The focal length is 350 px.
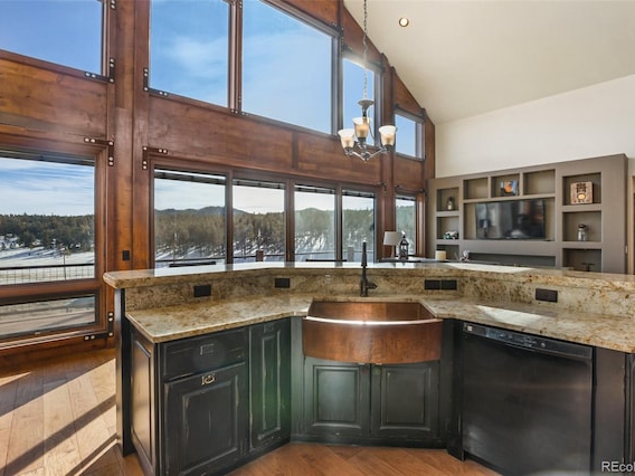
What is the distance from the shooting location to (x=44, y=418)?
243cm

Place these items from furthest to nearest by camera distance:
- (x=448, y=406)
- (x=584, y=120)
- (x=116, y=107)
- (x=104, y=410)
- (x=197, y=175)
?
(x=584, y=120) → (x=197, y=175) → (x=116, y=107) → (x=104, y=410) → (x=448, y=406)

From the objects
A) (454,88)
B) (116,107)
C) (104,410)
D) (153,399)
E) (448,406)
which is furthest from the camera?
(454,88)

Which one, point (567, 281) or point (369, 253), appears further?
point (369, 253)

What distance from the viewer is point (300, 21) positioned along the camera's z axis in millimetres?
5885

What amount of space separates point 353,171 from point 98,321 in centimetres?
464

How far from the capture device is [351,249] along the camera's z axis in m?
6.70

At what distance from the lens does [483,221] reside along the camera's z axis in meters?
7.22

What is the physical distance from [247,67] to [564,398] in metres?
5.31

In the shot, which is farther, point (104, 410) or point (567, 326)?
point (104, 410)

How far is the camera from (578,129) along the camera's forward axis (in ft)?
20.2

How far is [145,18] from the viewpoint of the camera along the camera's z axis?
4133mm

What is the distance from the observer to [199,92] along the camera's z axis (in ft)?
15.4

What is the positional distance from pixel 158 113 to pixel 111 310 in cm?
241

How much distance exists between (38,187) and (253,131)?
2.72m

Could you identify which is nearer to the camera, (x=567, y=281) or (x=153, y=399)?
(x=153, y=399)

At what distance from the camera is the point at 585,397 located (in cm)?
155

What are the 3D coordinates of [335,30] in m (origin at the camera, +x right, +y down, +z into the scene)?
(0.33, -3.72, 6.24)

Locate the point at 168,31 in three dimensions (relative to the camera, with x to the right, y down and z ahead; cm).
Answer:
(-191, -263, 443)

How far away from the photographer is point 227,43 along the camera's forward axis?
4.97 meters

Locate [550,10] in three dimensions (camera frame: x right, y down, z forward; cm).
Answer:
(350, -342, 523)

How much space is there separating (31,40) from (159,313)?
353 centimetres

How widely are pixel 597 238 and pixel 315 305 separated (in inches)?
231
